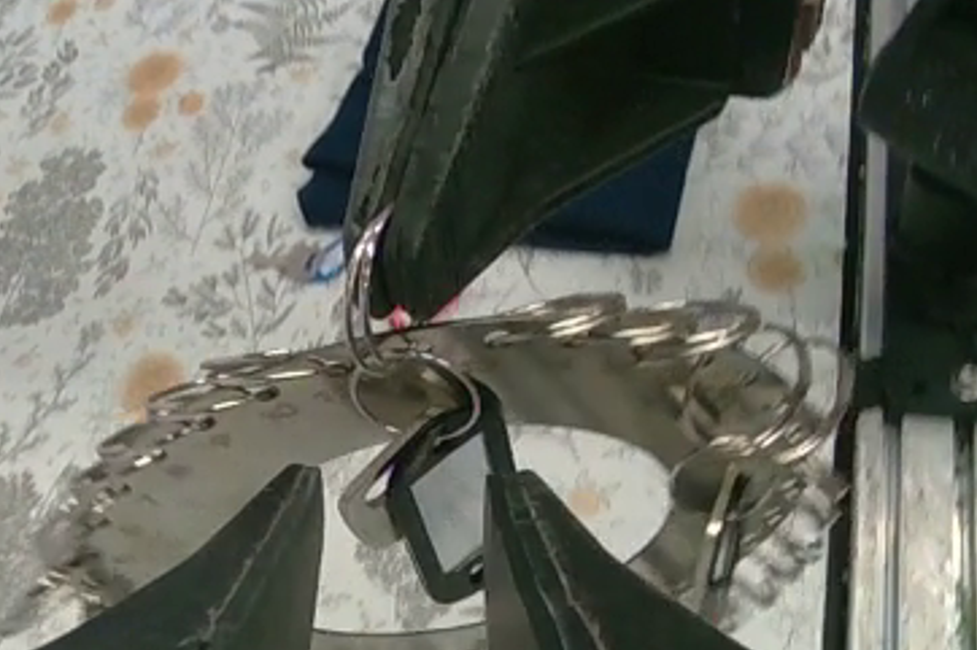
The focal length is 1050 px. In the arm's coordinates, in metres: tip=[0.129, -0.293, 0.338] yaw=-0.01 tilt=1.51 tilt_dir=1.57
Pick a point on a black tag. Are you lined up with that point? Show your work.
Black tag: pixel (435, 489)
Spot straight below the gripper: (404, 510)
Gap right in the image ≈ 0.004 m
Gap up in the image ≈ 0.004 m
Image right, in the arm's axes = (cos(yaw), sin(yaw)) = (cos(-0.01), sin(-0.01)) = (1.000, -0.010)
Image up, in the arm's axes = (-sin(yaw), cos(yaw)) = (0.010, 1.000)
Move = gap right × image right + gap up × image up = 0.004 × (1.000, -0.010) + 0.004 × (0.010, 1.000) = (0.004, 0.004) m
Goal = tip + move = (0.129, -0.293) + (0.004, 0.004) = (0.133, -0.289) m
Length of the move = √(0.004² + 0.004²) = 0.006 m
Lined up (within 0.02 m)? 0.006 < 0.02, so yes
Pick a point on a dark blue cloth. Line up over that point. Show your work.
Dark blue cloth: pixel (627, 214)
Spot straight below the gripper: (404, 510)
Gap right in the image ≈ 0.049 m
Gap up in the image ≈ 0.325 m
Image right, in the arm's axes = (cos(yaw), sin(yaw)) = (cos(-0.01), sin(-0.01)) = (1.000, -0.010)
Image up, in the arm's axes = (-sin(yaw), cos(yaw)) = (0.010, 1.000)
Move = gap right × image right + gap up × image up = 0.049 × (1.000, -0.010) + 0.325 × (0.010, 1.000) = (0.052, 0.325) m
Goal = tip + move = (0.129, -0.293) + (0.052, 0.325) = (0.181, 0.032) m
Length of the move = √(0.052² + 0.325²) = 0.329 m
Lined up to begin with (within 0.02 m)? 0.329 ≥ 0.02, so no
